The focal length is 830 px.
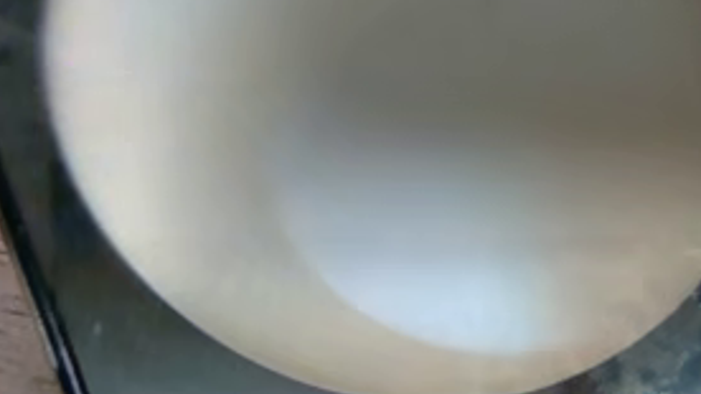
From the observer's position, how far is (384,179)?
0.236ft

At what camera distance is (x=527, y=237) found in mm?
73

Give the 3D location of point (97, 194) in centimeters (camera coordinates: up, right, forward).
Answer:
(0.0, -2.2, 8.0)

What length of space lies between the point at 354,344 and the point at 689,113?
0.127ft

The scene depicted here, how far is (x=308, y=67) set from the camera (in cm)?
6.9

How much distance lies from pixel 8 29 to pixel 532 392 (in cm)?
5.8

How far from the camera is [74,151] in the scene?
0.078 m

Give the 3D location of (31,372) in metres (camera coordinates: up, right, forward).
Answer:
(-0.020, -0.034, 0.100)

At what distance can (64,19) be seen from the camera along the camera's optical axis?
72 mm

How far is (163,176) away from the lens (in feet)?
0.252

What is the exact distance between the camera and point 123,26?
71 mm

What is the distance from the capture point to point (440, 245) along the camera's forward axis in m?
0.074

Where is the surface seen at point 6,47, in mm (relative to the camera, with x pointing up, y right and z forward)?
(12, -28, 75)

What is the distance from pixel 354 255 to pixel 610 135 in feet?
0.084

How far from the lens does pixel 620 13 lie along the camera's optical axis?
0.203 ft
